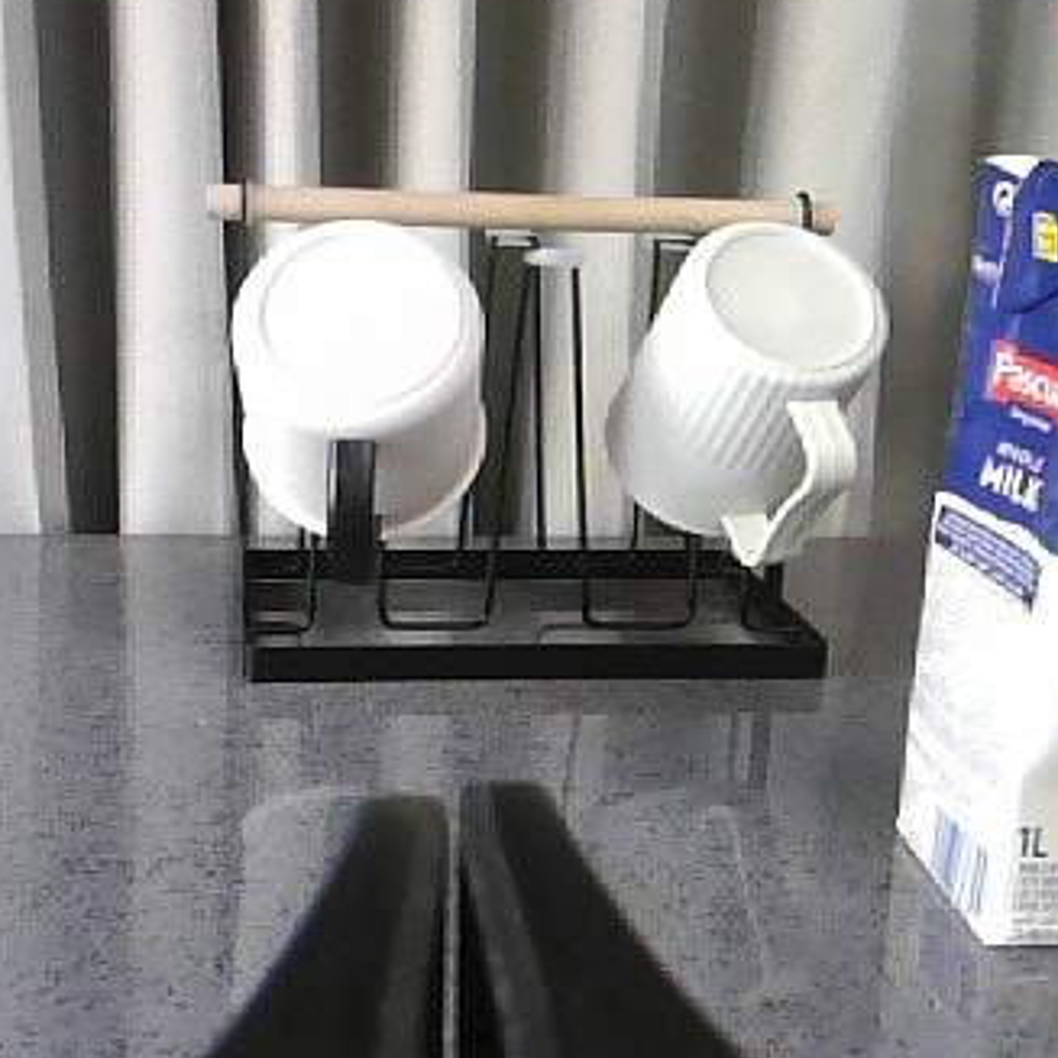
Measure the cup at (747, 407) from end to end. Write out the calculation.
Real size: about 11.6 cm
Edges: (683, 527), (833, 248)
Apparent size = sqrt((833 - 683)^2 + (527 - 248)^2) = 317 px
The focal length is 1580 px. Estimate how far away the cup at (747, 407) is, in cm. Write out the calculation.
Distance = focal length * real size / apparent size = 1580 * 11.6 / 317 = 57.8 cm
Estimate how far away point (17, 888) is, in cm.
43.1
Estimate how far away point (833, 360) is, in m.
0.541
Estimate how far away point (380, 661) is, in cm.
58.7
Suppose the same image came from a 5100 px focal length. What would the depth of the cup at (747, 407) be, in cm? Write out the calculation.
Distance = focal length * real size / apparent size = 5100 * 11.6 / 317 = 186.6 cm
